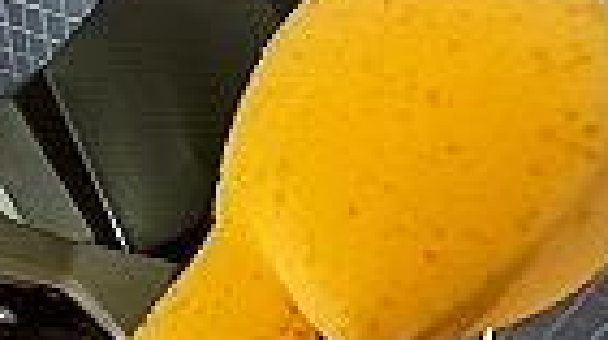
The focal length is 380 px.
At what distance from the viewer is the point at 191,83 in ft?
0.906

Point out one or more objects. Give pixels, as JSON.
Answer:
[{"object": "orange foam sponge", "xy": [420, 165]}]

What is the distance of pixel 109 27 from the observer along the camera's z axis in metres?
0.345

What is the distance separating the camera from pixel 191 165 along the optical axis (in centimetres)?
34.0

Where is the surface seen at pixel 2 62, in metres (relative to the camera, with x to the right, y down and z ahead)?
(-0.628, -0.225, 0.754)

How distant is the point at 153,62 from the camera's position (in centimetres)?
28.3

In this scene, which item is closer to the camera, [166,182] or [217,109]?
[217,109]

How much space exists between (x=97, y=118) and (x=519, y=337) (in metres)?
0.706

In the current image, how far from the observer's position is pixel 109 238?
0.413m

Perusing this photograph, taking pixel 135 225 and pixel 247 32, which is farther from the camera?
pixel 135 225

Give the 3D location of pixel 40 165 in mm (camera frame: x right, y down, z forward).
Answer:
(-288, -5, 398)

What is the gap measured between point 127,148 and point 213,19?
0.623 ft

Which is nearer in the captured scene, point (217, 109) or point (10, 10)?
point (217, 109)

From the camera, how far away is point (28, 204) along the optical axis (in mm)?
435

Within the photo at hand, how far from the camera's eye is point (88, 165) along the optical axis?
1.362ft

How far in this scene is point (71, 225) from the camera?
1.348ft

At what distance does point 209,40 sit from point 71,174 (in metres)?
0.258

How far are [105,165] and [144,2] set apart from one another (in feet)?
0.670
